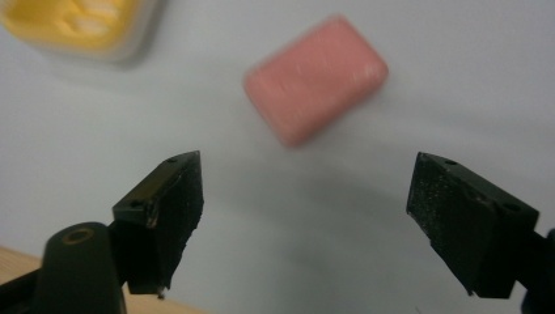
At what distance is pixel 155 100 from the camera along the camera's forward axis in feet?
0.70

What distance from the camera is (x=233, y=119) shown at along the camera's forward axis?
7.95 inches

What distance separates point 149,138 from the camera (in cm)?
20.6

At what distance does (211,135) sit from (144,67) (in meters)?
0.08

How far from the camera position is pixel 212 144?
19.9 centimetres

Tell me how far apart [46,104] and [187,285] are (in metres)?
0.18

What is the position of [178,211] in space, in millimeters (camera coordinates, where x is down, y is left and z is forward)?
(15, 28, 80)

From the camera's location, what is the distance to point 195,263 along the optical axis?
0.594 feet

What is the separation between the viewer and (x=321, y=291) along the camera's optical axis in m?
0.17

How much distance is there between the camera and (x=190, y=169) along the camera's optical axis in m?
0.09

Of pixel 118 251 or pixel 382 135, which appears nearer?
pixel 118 251

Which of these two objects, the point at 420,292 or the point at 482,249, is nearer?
the point at 482,249

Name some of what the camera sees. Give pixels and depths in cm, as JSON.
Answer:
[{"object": "soap", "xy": [314, 79], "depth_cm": 17.1}, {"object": "dish", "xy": [80, 21], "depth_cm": 22.1}]

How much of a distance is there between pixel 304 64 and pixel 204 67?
0.269ft

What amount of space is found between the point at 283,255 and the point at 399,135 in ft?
0.35

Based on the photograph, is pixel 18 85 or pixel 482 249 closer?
pixel 482 249

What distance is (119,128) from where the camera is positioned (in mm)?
210

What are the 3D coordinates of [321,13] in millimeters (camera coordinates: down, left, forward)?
(-108, -34, 214)
